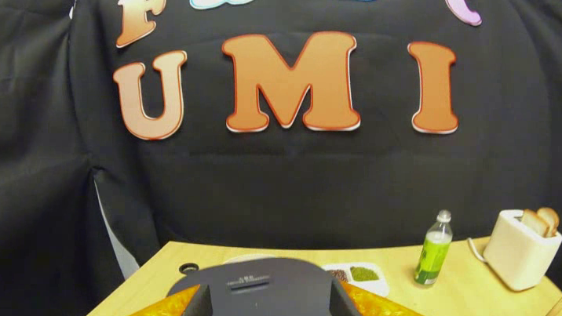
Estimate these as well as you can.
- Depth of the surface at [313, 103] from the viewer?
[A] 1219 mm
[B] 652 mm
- [B] 652 mm
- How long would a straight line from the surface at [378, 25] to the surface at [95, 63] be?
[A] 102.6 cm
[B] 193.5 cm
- [A] 102.6 cm
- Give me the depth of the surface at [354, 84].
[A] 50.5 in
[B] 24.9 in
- [B] 24.9 in
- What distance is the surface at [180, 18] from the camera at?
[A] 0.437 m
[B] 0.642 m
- [B] 0.642 m
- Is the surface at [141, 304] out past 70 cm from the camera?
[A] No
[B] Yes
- [A] No
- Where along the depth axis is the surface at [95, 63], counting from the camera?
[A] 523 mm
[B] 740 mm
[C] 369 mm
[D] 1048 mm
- [B] 740 mm
